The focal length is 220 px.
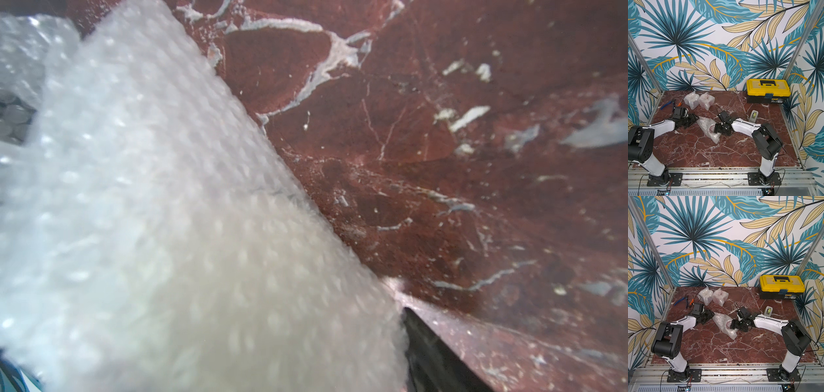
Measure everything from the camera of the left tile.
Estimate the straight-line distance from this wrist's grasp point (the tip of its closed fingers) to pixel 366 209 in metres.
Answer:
0.052

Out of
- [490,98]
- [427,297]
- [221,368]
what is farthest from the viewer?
[427,297]

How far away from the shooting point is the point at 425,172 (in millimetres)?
92

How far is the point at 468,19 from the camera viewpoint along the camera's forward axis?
76mm

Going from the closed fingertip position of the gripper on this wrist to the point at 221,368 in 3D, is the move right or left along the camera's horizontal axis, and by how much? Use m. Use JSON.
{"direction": "left", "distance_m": 0.023}

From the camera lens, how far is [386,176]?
0.099m

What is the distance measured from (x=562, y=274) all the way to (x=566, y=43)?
7.4 centimetres

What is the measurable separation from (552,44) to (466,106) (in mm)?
26

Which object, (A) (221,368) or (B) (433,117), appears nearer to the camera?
(A) (221,368)

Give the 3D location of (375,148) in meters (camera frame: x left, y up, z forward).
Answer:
(-0.030, 0.019, 0.098)

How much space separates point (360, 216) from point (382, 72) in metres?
0.059

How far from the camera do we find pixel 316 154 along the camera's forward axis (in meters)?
0.110

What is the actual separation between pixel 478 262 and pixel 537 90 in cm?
6.2

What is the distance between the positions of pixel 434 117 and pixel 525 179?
3.8 cm

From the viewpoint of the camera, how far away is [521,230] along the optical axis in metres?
0.084

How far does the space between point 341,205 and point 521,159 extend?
70mm

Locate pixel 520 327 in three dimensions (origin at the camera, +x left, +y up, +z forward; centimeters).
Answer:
(-8.7, -5.2, 9.1)

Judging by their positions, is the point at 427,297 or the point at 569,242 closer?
the point at 569,242

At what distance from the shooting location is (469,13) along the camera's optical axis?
7.6 cm

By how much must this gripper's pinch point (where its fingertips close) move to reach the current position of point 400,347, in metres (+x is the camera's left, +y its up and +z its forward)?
(-0.034, -0.003, -0.013)

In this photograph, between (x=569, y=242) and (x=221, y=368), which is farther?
(x=569, y=242)

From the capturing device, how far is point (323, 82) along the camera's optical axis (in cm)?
10.1

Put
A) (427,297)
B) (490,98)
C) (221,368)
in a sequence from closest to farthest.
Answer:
(221,368) → (490,98) → (427,297)

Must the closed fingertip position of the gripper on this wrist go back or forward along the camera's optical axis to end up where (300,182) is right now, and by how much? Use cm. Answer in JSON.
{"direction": "forward", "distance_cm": 2.3}

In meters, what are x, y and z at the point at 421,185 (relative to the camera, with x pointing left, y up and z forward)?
(-0.048, 0.003, 0.094)

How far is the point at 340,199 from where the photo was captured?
0.362 ft

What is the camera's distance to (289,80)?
0.353 ft
